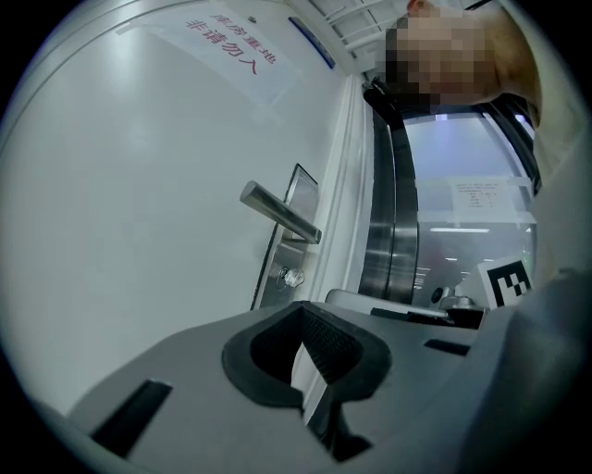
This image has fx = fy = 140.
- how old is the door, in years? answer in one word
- unknown
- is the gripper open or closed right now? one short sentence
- the gripper looks open, with a gap between its black fingers.
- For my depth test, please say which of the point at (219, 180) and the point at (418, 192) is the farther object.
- The point at (418, 192)
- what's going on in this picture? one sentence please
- a wrist or hand-held gripper camera is looking up at a white door with a metal handle and a red-lettered sign, with a person with a blurred face standing off to the right.
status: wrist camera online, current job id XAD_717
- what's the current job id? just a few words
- it's XAD_717
